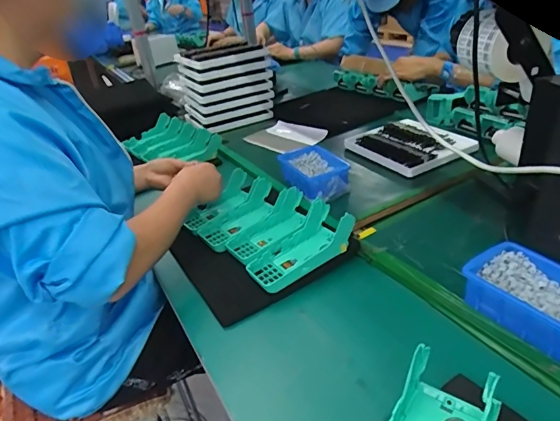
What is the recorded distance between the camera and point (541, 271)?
1.725 ft

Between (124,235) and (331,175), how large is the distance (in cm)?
40.0

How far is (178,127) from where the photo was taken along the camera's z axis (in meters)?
1.247

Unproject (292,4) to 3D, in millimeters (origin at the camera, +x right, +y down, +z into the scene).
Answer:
(61, -1025, 2101)

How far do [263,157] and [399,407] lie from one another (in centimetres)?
84.0

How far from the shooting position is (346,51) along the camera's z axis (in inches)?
70.93

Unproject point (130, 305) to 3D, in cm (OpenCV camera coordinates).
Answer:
(-24.4, 15.5, 68.8)

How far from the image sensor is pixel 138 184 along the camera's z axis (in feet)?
2.900

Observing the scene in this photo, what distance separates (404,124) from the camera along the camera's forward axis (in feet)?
3.387

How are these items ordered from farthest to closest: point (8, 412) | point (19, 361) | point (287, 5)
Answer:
point (287, 5) > point (8, 412) > point (19, 361)

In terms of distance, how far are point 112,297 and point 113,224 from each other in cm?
9.7

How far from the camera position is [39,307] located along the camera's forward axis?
59.2 cm

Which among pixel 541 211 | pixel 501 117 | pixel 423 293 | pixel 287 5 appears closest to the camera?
pixel 541 211

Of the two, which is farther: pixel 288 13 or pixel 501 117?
pixel 288 13

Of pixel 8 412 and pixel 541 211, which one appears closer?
pixel 541 211

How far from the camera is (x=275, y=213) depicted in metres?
0.758

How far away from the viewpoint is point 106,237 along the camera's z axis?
54.0 centimetres

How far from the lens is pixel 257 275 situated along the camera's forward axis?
2.157 feet

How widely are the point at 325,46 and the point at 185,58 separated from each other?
0.984m

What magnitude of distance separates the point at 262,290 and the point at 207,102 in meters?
0.704

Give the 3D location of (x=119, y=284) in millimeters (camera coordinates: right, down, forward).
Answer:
(-207, 95, 544)

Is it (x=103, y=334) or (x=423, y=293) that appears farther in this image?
(x=103, y=334)

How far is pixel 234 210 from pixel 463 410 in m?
0.517
